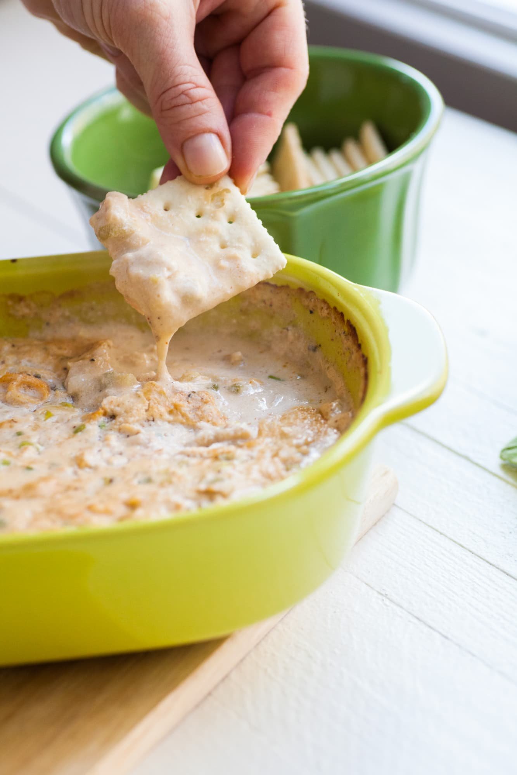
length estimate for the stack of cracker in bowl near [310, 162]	14 centimeters
